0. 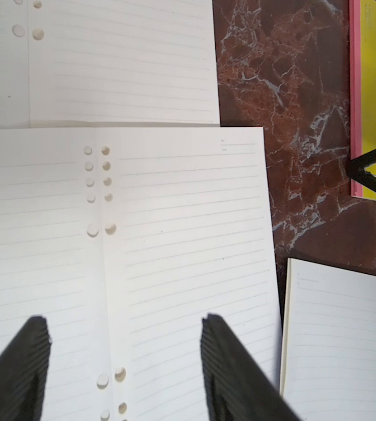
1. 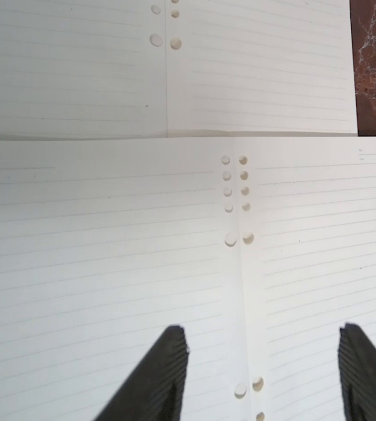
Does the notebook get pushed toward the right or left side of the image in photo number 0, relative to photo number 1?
left
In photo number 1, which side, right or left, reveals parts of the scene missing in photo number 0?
left
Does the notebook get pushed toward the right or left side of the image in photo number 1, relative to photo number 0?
right
